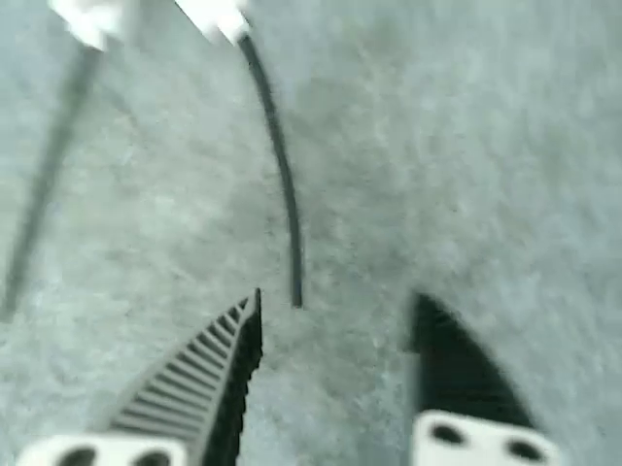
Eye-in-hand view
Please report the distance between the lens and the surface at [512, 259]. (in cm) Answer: 17.8
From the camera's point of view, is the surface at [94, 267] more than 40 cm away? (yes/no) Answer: no
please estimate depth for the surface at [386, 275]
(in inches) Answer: 7.2
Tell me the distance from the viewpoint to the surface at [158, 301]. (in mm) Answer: 194
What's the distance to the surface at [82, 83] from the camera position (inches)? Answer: 8.2
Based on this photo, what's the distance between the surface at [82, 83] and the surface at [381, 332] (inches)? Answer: 7.1
